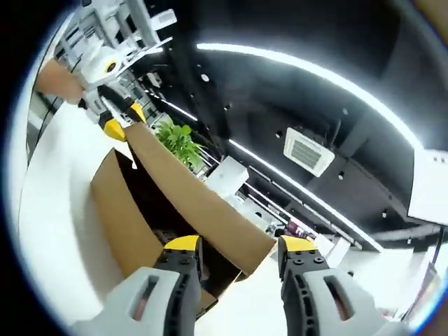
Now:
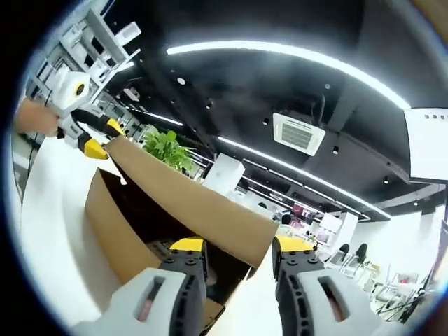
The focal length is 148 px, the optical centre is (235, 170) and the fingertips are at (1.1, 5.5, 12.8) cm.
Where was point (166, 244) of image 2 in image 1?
[167, 235]
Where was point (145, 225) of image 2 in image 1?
[150, 212]
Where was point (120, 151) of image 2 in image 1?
[137, 136]
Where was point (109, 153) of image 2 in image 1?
[127, 136]
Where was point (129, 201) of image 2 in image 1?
[138, 187]
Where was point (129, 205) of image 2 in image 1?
[139, 191]
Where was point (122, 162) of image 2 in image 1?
[137, 147]
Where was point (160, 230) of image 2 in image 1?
[163, 220]
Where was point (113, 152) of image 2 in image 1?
[130, 135]
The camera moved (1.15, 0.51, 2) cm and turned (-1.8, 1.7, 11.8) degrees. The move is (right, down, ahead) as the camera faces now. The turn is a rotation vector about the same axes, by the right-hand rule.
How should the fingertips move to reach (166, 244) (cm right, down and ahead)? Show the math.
In image 1: (167, 235)
Lens distortion: too large to triangulate
Depth ≈ 17.6 cm
Right of the camera ≈ -9.9 cm
Down from the camera ≈ 10.7 cm
Offset = (right, down, depth) - fingertips = (-9.9, 10.7, 17.6) - (1.1, 5.5, 12.8) = (-11.0, 5.2, 4.8) cm
Between the fingers? no
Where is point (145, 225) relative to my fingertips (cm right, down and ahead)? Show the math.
In image 1: (150, 212)
Lens distortion: too large to triangulate
Depth ≈ 20.5 cm
Right of the camera ≈ -15.5 cm
Down from the camera ≈ 9.4 cm
Offset = (right, down, depth) - fingertips = (-15.5, 9.4, 20.5) - (1.1, 5.5, 12.8) = (-16.6, 3.9, 7.7) cm
Between the fingers? no
